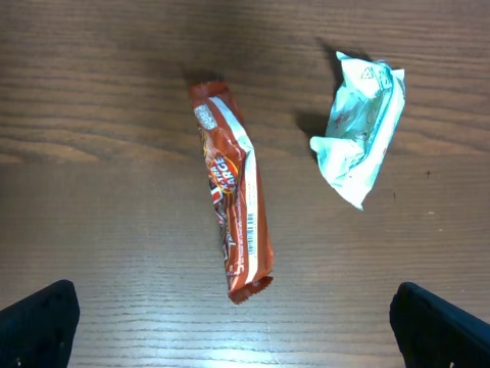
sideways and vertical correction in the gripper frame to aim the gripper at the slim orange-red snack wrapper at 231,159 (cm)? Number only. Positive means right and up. [-0.1, -2.4]
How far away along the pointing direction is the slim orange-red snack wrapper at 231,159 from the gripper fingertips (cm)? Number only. 16.9
